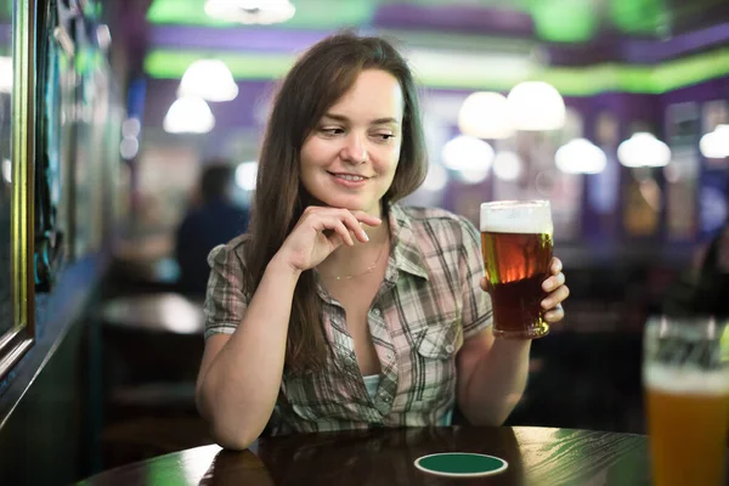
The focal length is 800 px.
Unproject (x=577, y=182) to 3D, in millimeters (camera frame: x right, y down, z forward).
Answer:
(2829, -798, 10680)

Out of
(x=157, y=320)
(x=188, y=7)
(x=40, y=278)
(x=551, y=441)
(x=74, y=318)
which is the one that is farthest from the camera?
(x=188, y=7)

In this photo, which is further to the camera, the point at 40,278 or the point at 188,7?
the point at 188,7

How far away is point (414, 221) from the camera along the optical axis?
209cm

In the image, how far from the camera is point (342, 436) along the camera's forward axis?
5.15 ft

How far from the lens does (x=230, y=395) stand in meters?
1.61

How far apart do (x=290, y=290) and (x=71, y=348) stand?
1529mm

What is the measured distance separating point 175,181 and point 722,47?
20.9 ft

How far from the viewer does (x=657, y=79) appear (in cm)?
1027

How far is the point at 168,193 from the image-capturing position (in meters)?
9.66

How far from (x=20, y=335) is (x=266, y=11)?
378 cm

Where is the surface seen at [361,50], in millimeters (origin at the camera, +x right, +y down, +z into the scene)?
(-7, -449, 1877)

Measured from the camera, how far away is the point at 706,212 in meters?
9.35

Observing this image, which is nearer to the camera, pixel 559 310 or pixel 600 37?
pixel 559 310

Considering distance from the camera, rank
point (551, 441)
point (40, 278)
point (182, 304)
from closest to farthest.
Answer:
point (551, 441) < point (40, 278) < point (182, 304)

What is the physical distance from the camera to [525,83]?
22.1 ft

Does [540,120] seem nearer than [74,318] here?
No

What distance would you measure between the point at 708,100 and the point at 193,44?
589 centimetres

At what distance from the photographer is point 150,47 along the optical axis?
8.99 metres

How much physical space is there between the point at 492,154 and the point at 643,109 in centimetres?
199

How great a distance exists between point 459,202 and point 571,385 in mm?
5466

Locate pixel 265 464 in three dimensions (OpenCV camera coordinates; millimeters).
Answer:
(-170, 382, 1386)

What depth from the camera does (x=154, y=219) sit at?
9.49m
